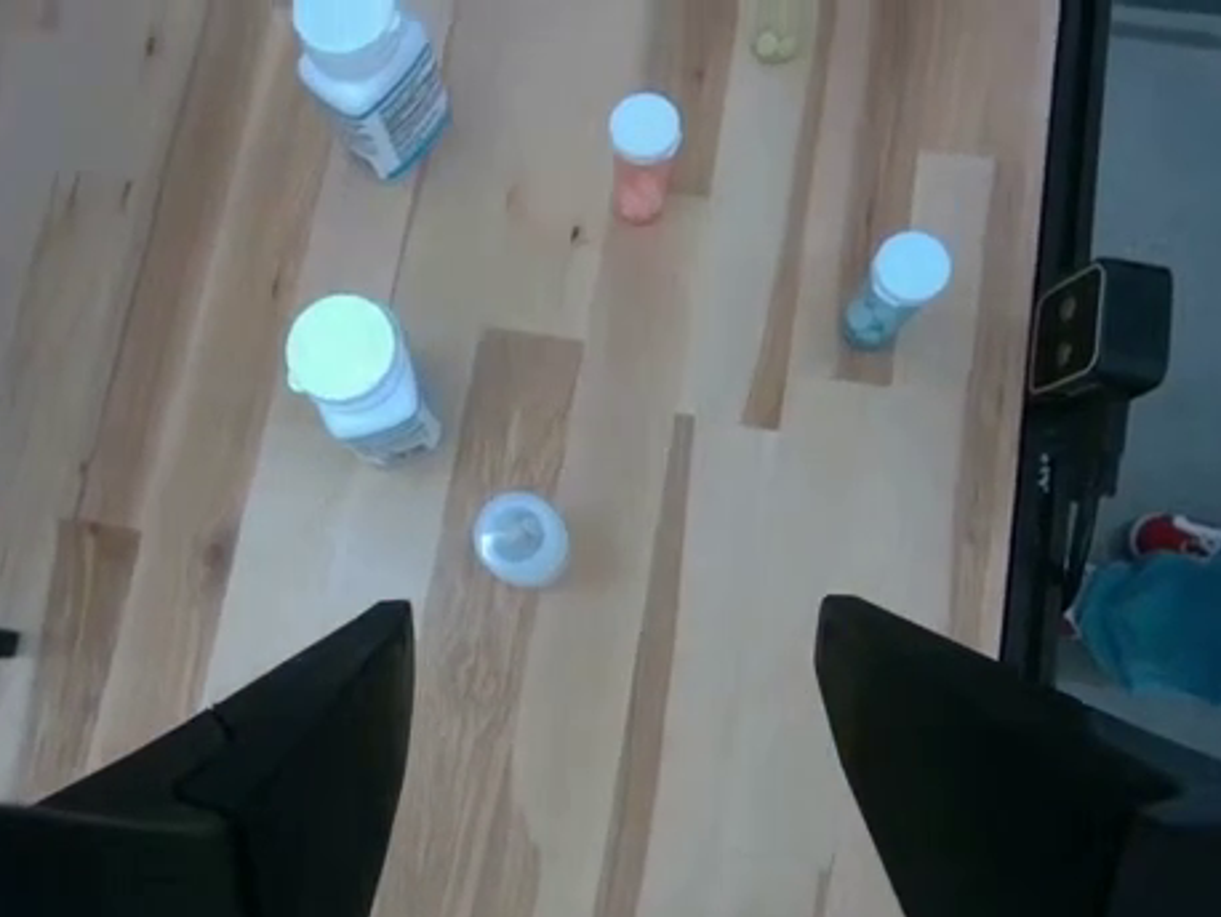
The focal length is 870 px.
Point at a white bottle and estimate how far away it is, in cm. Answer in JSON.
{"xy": [518, 523], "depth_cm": 31.0}
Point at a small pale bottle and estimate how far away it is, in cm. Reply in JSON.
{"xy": [643, 118], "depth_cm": 32.9}
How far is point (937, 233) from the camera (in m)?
0.38
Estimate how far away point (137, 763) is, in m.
0.07
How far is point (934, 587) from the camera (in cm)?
35.2
